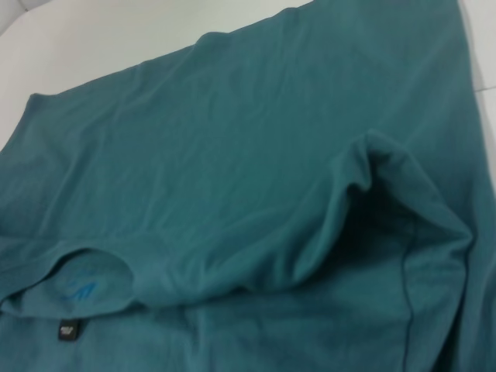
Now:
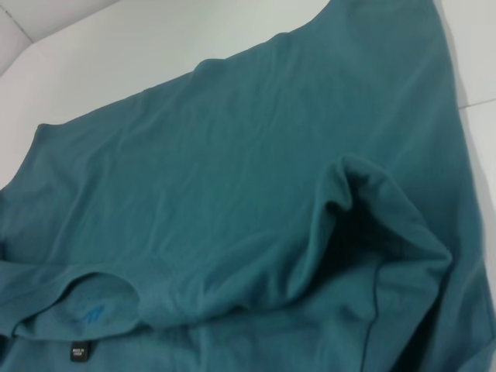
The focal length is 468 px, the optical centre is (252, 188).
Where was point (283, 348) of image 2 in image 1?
[286, 333]
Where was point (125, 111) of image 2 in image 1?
[121, 84]
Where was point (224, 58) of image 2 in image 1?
[227, 32]
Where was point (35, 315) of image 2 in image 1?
[22, 291]
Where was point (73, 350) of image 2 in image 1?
[61, 328]
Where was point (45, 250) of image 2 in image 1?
[34, 224]
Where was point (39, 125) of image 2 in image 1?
[32, 95]
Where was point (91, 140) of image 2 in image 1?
[86, 112]
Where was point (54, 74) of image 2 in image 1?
[48, 43]
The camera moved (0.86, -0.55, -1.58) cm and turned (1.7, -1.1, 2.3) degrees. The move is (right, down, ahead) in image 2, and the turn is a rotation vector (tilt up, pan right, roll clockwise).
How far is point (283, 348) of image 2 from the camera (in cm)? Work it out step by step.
Same point in image 1: (286, 333)
Lens distortion: small
With the camera's turn undone = (286, 333) rotated by (-1.7, 1.1, -2.3) degrees = (302, 347)
Shift in x = 302 - 283 = 19 px
Pixels from centre = 302 - 252 = 50 px
Depth = (focal length * move right - pixels from centre * move ahead) / shift = (468 * 0.86 - 50 * (-1.58)) / 19 = (402.48 - (-79)) / 19 = 481.48 / 19 = 25.3 cm
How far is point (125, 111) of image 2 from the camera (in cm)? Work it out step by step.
Same point in image 1: (121, 84)
Lens distortion: small
With the camera's turn undone = (121, 84) rotated by (-1.7, 1.1, -2.3) degrees = (128, 104)
Shift in y = 104 - 111 = -7 px, too small to triangulate
Estimated depth: about 57.8 cm
